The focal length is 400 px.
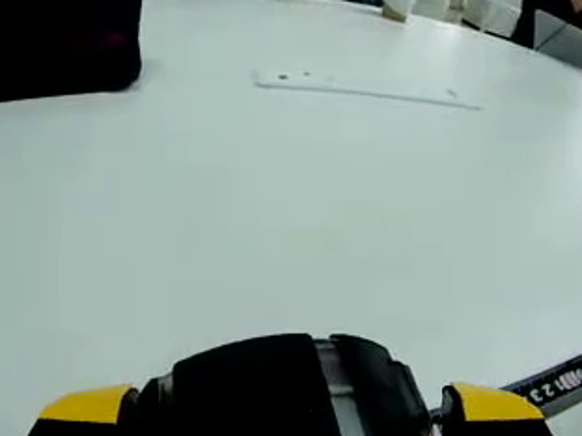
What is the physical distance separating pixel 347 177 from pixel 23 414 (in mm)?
269

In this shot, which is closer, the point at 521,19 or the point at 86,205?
the point at 86,205

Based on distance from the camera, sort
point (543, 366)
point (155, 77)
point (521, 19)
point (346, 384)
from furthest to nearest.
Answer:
point (521, 19), point (155, 77), point (543, 366), point (346, 384)

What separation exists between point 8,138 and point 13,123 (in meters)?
0.029

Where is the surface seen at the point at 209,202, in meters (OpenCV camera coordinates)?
(-0.054, -0.011, 0.261)

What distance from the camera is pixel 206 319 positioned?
19.4cm

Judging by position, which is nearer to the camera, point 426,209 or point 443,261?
point 443,261

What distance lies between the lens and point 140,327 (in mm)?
184

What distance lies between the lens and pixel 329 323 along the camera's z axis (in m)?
0.203

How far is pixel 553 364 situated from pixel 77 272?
11.35 inches

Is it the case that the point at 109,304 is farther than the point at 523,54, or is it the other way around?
the point at 523,54

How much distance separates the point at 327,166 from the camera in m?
0.313

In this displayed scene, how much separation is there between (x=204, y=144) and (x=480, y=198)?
0.238 m

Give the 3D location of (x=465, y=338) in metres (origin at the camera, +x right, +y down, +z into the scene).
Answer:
(0.100, 0.070, 0.204)

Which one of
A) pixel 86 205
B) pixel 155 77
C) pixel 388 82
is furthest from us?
pixel 388 82

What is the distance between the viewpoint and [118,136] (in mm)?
306

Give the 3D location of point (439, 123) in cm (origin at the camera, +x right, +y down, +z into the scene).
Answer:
(16.7, -10.6, 41.6)

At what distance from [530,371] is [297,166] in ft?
0.731

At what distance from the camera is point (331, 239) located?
25.1 centimetres

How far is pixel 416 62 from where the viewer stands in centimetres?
59.1

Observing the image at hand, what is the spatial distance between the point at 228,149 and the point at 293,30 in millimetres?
409

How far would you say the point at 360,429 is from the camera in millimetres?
78

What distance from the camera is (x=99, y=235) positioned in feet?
0.737
